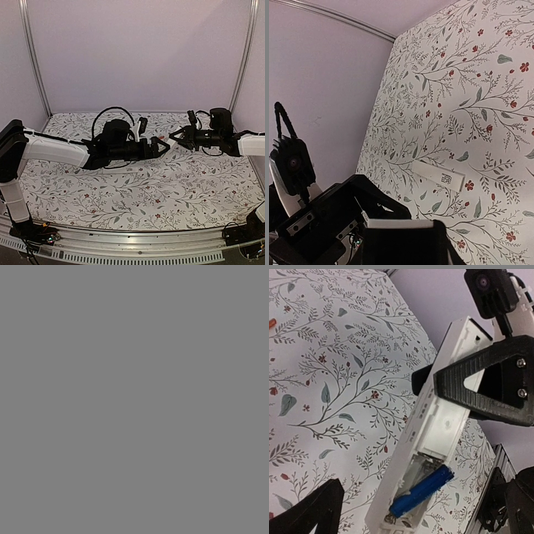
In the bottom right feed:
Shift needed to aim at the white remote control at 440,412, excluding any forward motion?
0.009 metres right and 0.030 metres up.

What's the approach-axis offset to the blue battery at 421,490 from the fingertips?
Roughly 0.006 metres.

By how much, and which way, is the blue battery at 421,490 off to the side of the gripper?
0.002 metres left.

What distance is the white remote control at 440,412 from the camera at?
Roughly 0.109 metres.

